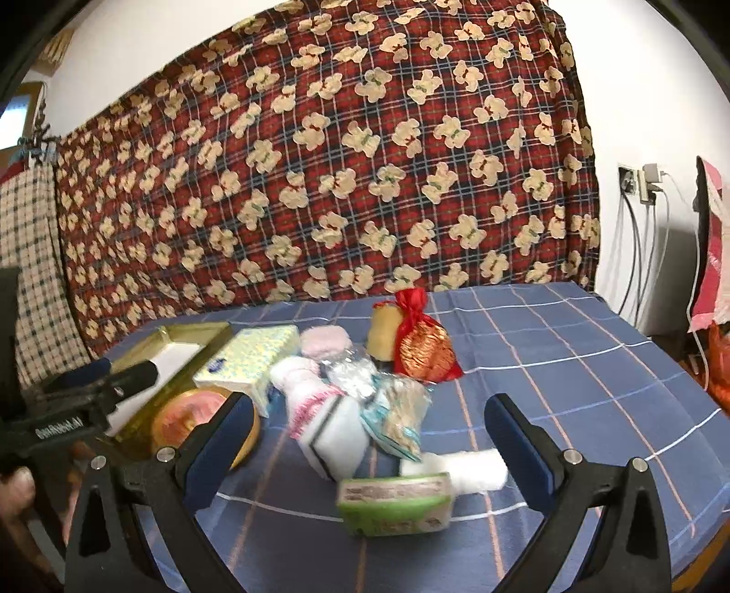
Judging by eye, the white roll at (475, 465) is 166 mm from the camera.
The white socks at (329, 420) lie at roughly 199 mm from the camera.
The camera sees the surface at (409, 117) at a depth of 439 mm.
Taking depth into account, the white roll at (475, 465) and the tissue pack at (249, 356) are 260 mm apart.
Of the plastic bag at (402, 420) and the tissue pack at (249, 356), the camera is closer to the plastic bag.
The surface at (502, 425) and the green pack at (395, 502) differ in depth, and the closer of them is the surface at (502, 425).
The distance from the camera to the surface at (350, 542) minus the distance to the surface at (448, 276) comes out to -429 mm.
